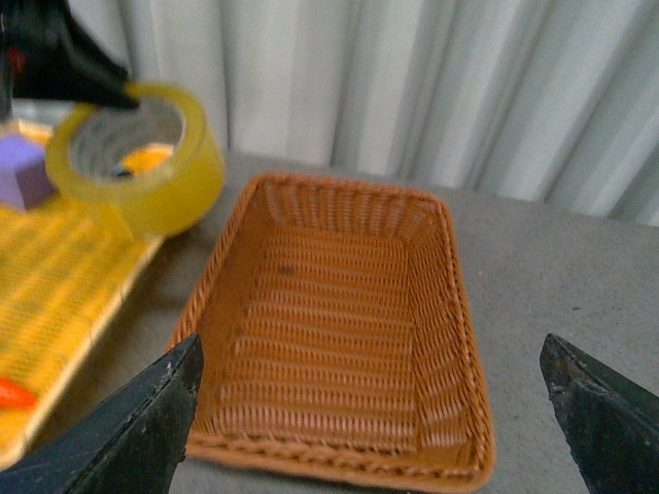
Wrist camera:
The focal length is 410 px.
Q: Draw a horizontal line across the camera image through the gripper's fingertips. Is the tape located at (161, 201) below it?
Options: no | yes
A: no
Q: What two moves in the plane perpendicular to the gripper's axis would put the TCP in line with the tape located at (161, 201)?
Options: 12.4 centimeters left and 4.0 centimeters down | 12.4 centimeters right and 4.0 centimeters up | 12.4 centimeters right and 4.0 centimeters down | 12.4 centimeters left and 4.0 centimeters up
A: 12.4 centimeters left and 4.0 centimeters down
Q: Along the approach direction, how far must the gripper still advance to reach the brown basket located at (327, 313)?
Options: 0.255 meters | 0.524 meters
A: 0.255 meters
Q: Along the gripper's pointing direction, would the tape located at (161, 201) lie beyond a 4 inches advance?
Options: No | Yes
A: Yes
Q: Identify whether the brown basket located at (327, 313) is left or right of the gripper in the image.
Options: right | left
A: left
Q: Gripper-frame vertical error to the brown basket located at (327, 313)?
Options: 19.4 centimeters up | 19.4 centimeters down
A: 19.4 centimeters down
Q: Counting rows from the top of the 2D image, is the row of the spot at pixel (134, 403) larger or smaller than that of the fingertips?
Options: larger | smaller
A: larger
